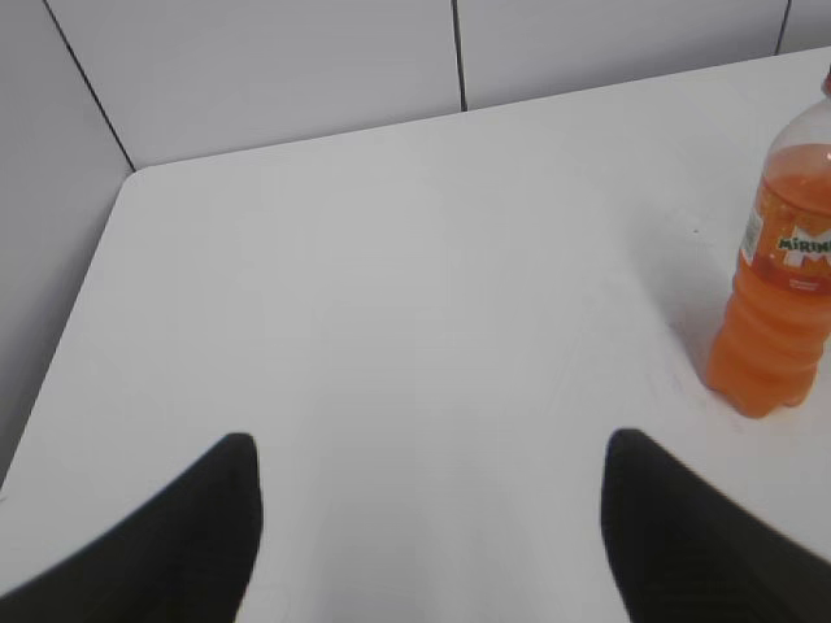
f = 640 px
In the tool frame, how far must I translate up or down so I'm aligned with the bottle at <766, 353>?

It's 8.7 cm down.

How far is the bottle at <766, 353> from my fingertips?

About 31.1 cm straight-line.

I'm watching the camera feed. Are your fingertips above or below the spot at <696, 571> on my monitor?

The fingertips appear above the spot at <696, 571> in the camera image.

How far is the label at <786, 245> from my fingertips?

About 27.7 cm straight-line.

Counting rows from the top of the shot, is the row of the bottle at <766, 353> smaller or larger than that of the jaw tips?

The row number is smaller for the bottle at <766, 353>.

